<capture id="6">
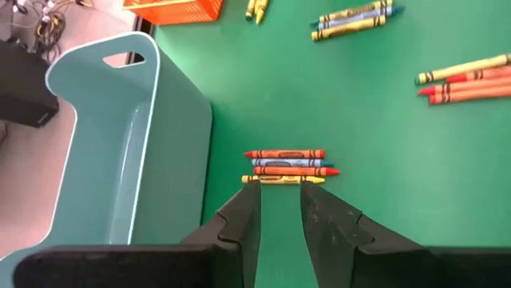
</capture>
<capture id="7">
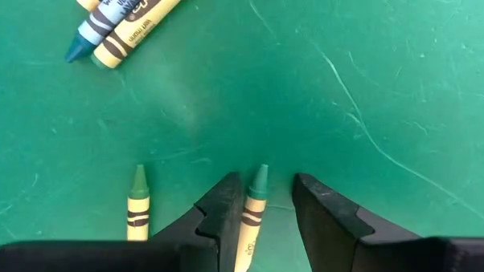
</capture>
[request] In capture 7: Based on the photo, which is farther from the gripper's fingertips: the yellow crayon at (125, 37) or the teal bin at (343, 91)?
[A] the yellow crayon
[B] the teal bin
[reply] A
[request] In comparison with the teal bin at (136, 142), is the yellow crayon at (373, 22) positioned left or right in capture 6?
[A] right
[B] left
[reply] A
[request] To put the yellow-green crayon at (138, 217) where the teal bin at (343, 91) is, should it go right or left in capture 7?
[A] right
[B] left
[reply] A
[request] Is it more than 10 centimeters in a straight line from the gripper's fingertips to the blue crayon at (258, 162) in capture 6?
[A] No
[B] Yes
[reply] B
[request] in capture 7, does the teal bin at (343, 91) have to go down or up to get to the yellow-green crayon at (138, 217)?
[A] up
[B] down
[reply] B
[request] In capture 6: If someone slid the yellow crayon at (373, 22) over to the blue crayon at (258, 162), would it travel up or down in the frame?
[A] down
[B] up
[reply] A
